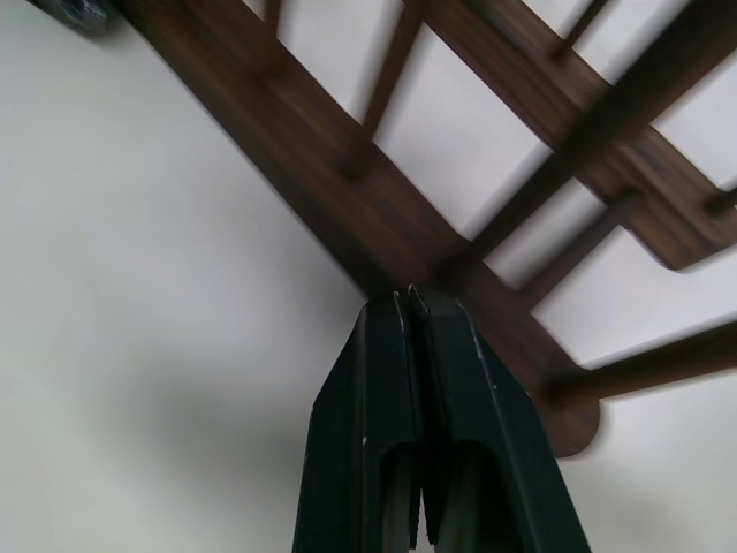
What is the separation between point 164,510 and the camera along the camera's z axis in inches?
3.85

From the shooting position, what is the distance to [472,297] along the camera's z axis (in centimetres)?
12.0

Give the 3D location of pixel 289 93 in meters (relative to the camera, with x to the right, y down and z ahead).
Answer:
(-0.021, -0.053, 0.133)

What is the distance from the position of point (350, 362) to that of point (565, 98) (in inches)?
5.62

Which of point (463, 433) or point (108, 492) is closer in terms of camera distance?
point (463, 433)

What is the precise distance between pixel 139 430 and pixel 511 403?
3.33 inches

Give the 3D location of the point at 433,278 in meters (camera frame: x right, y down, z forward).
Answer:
(0.019, 0.001, 0.120)

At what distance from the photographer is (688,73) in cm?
7.1

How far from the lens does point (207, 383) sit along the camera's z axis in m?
0.111

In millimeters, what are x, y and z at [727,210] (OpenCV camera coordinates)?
(125, -22, 155)

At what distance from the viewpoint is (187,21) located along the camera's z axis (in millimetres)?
136

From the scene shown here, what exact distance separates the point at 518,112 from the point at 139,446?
0.525ft

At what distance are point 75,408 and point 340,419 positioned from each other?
7.6cm

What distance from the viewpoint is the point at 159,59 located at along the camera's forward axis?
0.153 m

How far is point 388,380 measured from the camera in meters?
0.064

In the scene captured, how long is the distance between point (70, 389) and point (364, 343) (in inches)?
3.06

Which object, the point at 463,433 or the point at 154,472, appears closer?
the point at 463,433

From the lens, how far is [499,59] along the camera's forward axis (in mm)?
165

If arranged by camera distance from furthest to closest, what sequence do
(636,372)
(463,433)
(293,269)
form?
(293,269)
(636,372)
(463,433)

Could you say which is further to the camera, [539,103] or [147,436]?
[539,103]

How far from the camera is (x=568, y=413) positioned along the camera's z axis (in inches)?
4.48

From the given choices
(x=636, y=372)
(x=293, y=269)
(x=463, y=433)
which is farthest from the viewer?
(x=293, y=269)
